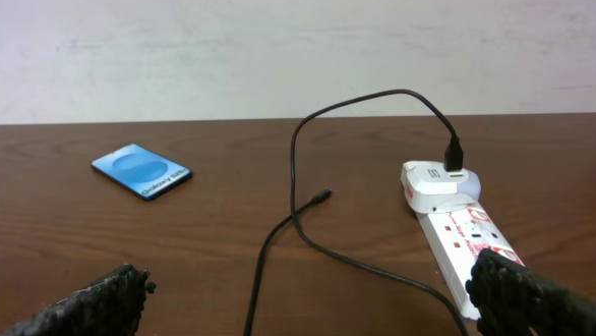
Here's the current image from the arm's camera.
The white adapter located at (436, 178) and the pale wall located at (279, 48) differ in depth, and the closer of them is the white adapter.
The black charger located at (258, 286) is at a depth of 29.7 cm.
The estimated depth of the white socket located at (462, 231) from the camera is 30.8 cm.
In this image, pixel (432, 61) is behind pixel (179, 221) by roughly 17.6 cm.
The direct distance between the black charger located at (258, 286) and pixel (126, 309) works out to 22.2 cm.
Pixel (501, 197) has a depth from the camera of 39.1 cm.
